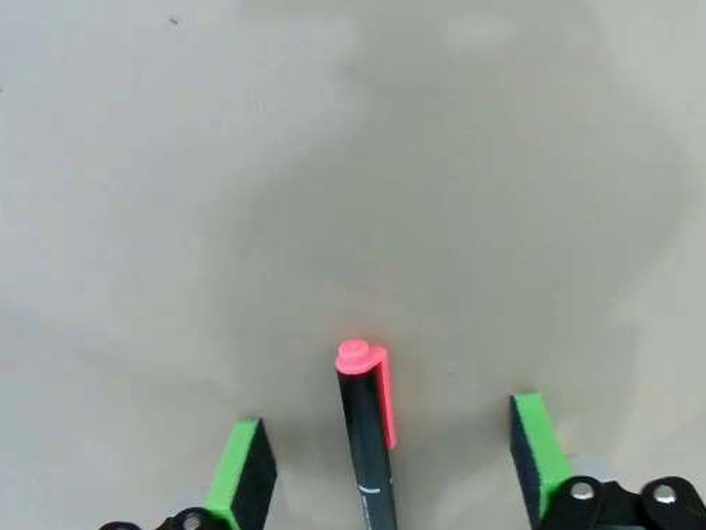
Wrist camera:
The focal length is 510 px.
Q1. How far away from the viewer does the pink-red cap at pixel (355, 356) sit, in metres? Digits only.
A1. 0.130

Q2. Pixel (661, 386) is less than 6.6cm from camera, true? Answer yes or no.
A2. no

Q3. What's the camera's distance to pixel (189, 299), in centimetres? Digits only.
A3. 13.6

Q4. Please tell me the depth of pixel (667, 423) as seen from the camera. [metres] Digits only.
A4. 0.147

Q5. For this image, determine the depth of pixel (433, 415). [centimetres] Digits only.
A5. 14.7

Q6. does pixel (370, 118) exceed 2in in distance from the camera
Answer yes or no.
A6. yes

